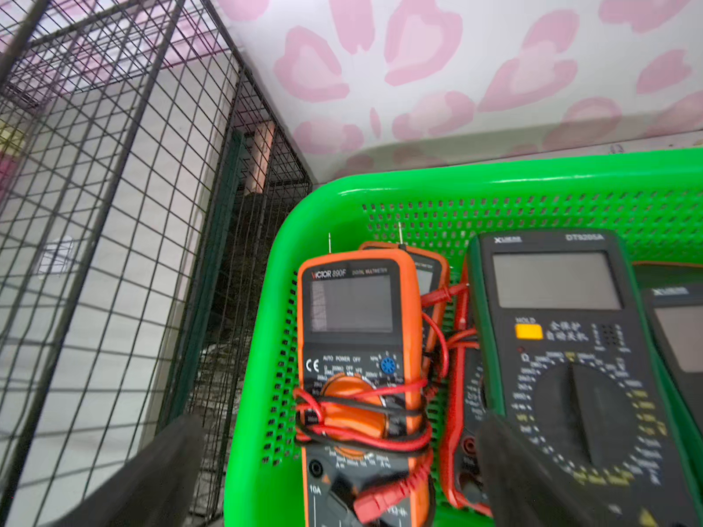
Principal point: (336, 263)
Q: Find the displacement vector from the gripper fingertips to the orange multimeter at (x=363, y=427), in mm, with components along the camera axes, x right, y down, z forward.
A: 14, 35, 71
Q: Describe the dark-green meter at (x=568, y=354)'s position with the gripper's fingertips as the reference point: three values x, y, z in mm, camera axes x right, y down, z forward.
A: 123, -6, 63
